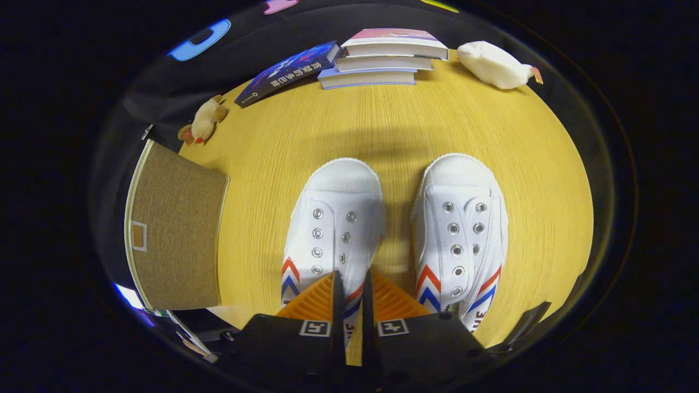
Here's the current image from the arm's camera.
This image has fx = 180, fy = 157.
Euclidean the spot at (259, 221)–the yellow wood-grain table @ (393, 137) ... 217mm
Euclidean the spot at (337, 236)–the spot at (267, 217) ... 128mm
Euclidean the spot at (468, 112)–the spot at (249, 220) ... 361mm
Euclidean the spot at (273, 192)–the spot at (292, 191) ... 34mm
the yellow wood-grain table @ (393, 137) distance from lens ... 201mm
